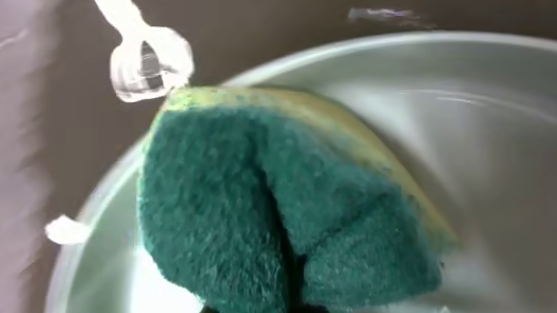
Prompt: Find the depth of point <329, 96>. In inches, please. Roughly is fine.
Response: 3 in.

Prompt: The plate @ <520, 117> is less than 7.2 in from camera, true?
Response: Yep.

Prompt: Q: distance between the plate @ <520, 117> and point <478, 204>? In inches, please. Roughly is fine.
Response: 1 in.

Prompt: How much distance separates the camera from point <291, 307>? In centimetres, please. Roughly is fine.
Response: 7 cm.

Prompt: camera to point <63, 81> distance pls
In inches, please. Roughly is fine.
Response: 4 in.

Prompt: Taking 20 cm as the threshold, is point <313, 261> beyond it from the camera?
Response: Nope.

